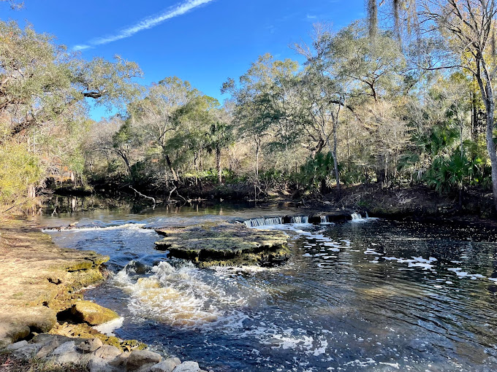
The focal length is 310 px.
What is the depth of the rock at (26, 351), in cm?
356.1
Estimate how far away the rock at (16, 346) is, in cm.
371.1
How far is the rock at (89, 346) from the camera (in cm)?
388.0
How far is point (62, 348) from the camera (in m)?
3.699
